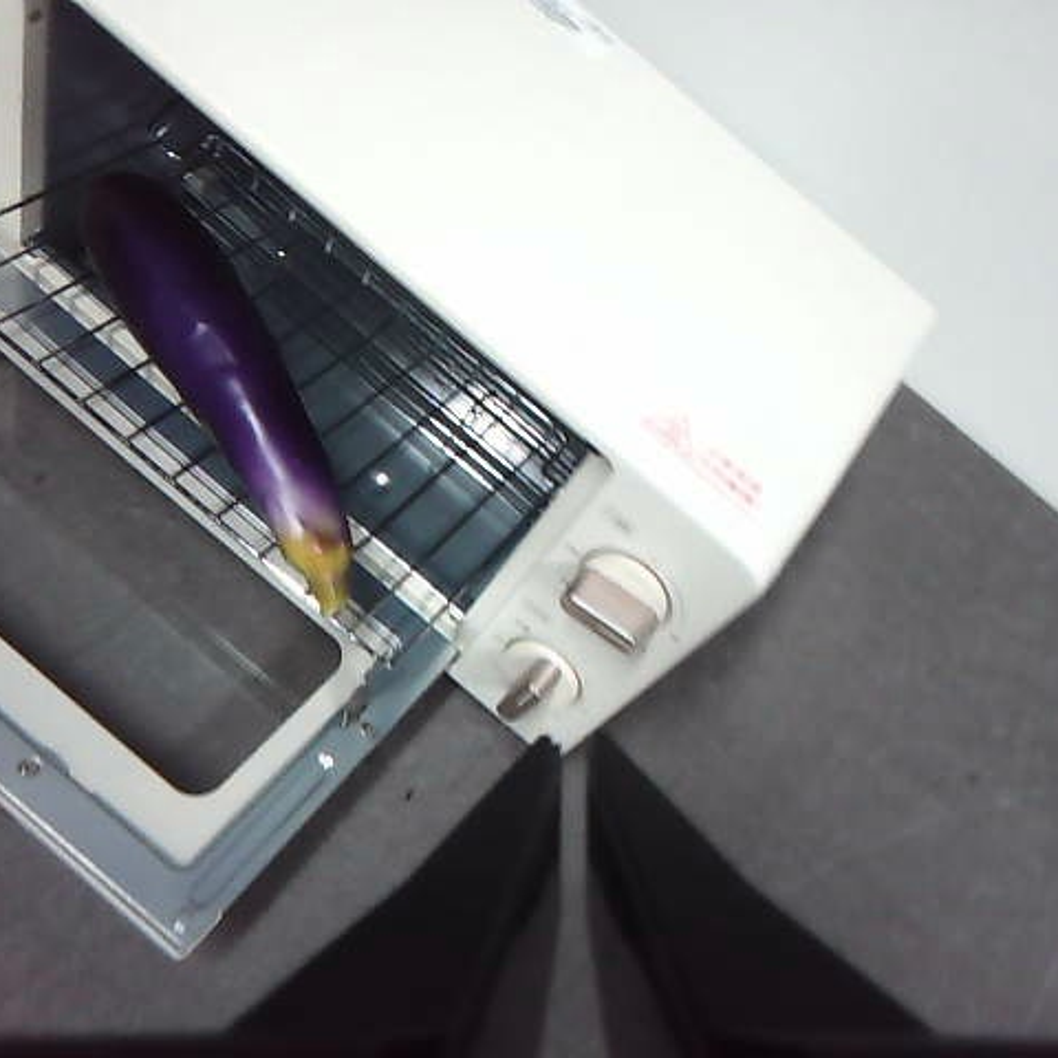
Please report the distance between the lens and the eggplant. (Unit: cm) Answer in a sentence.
The camera is 37.7 centimetres from the eggplant.
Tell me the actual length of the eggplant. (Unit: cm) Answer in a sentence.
It's about 18.0 centimetres long.
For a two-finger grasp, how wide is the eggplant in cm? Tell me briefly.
3.8 centimetres wide.
